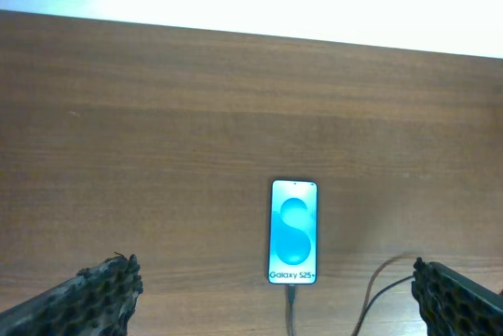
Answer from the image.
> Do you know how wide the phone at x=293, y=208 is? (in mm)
74 mm or so.
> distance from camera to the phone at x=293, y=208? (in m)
Roughly 0.482 m.
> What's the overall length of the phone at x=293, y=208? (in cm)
That's around 15.6 cm.
